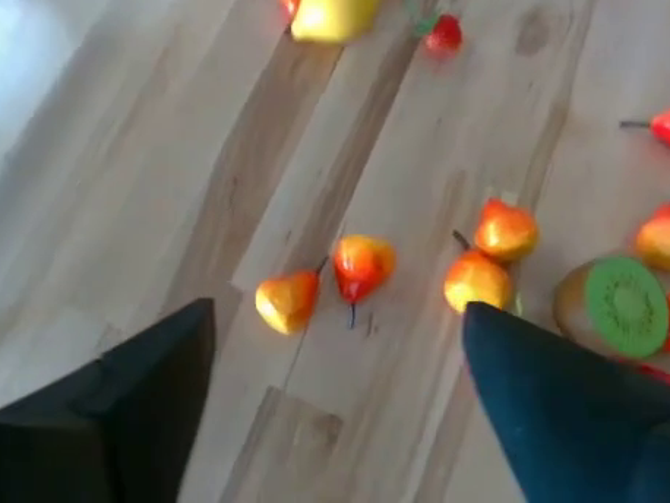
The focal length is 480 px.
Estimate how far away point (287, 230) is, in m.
0.275
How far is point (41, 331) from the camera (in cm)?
27.1
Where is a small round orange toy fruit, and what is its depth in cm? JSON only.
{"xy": [477, 282], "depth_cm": 22.9}
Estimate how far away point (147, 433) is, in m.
0.069
